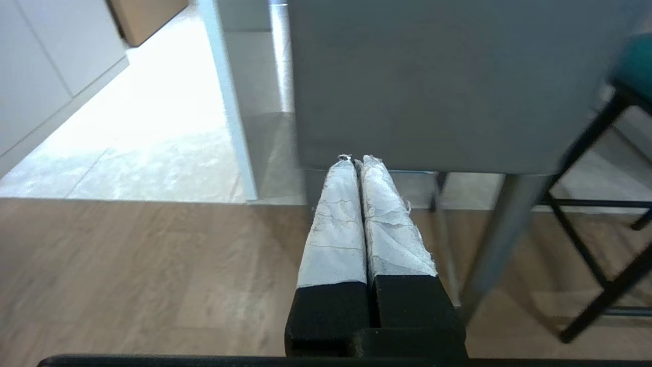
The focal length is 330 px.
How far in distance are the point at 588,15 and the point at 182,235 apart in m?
1.111

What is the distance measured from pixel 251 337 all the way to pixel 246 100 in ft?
2.222

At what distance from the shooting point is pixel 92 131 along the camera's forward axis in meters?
1.528

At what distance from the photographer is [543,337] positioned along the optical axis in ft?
2.789

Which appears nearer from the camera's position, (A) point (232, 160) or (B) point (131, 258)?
(B) point (131, 258)

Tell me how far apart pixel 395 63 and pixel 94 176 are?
4.472 ft

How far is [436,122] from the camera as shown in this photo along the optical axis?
1.419 feet

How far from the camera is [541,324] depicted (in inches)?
34.42

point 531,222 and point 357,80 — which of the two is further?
point 531,222

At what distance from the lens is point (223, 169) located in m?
1.332

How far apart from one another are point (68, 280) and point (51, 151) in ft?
2.448

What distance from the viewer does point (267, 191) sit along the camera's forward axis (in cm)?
123.6

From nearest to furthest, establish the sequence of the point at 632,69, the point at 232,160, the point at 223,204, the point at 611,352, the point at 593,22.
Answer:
the point at 593,22
the point at 632,69
the point at 611,352
the point at 223,204
the point at 232,160

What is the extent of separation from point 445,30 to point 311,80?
0.520 ft

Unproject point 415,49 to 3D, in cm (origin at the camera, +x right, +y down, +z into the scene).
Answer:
(10.0, -15.4, 37.0)

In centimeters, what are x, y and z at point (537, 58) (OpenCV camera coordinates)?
(23.7, -14.4, 36.9)

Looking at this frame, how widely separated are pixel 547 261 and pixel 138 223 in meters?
1.335

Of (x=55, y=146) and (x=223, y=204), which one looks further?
(x=55, y=146)

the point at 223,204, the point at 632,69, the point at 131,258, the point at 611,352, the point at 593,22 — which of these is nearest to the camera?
the point at 593,22

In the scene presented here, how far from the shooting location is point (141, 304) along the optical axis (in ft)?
3.033

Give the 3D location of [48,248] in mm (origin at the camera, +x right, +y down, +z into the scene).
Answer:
(-901, 199, 1065)

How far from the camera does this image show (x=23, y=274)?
0.998 m

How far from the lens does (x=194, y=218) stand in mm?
1146
